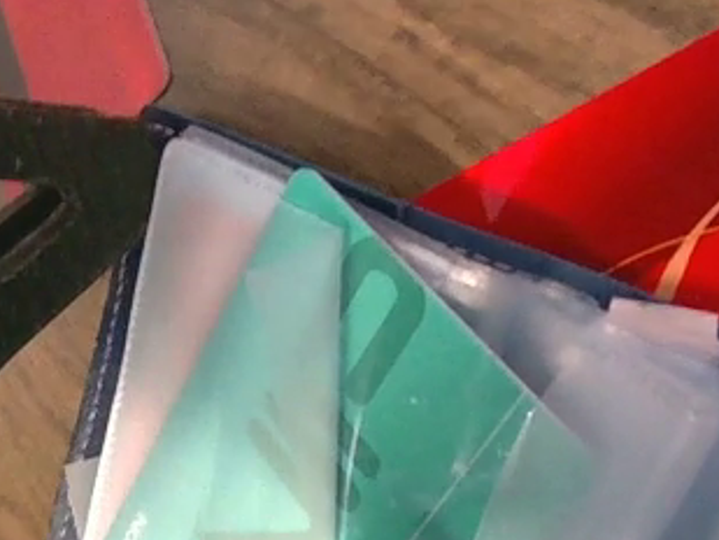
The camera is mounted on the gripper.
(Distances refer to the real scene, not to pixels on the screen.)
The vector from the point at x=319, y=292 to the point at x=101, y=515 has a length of 6 cm.
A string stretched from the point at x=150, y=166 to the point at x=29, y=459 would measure 8 cm.
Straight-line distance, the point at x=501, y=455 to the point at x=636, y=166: 4 cm.
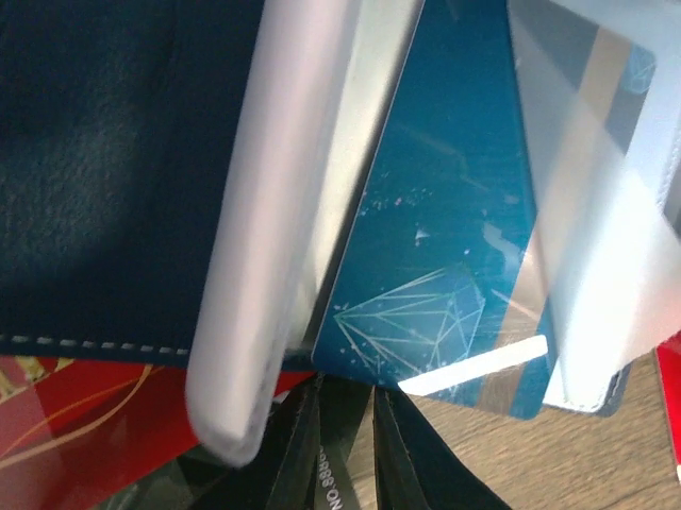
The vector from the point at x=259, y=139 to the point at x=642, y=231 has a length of 9 cm.
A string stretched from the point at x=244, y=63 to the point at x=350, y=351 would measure 6 cm.
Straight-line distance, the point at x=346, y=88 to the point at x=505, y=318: 6 cm.
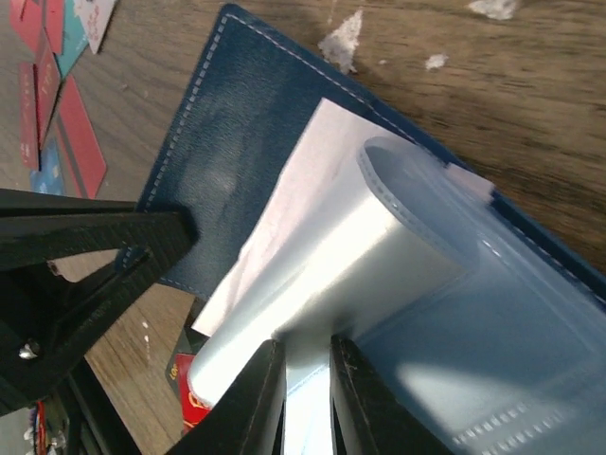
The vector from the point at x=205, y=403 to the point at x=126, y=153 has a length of 15 cm.
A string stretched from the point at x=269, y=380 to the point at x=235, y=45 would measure 10 cm.
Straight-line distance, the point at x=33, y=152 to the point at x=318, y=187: 33 cm.
